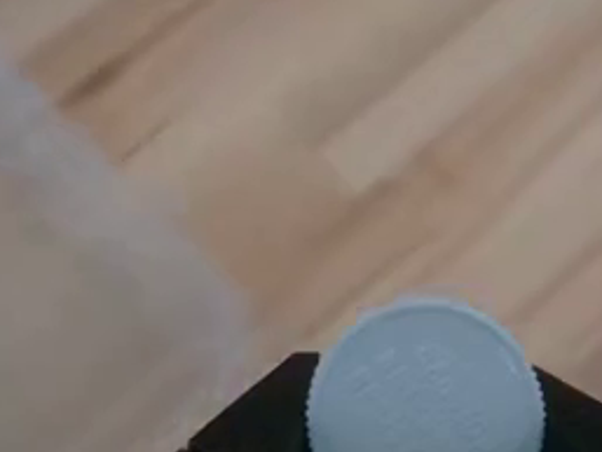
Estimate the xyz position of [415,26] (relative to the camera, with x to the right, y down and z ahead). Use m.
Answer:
(0.042, -0.072, 0.279)

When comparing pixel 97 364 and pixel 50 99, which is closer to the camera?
pixel 97 364

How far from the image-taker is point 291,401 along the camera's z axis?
88mm

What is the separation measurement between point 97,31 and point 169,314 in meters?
0.103

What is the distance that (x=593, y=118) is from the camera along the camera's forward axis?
0.274 meters

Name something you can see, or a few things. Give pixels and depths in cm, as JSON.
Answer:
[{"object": "narrow amber medicine bottle", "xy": [425, 420], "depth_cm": 8.5}]

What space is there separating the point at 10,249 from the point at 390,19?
153 millimetres

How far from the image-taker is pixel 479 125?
0.883 ft

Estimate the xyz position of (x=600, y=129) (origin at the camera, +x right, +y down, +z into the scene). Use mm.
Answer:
(110, -35, 273)

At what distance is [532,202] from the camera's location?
0.860ft

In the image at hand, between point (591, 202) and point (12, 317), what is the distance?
0.646ft

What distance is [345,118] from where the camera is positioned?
26.6cm

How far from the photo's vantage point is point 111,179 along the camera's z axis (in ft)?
0.830

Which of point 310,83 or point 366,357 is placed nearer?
point 366,357

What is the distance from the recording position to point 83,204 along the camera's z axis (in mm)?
250

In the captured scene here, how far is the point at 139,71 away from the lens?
10.43 inches

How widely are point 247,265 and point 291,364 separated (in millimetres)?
149

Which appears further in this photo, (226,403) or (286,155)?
(286,155)
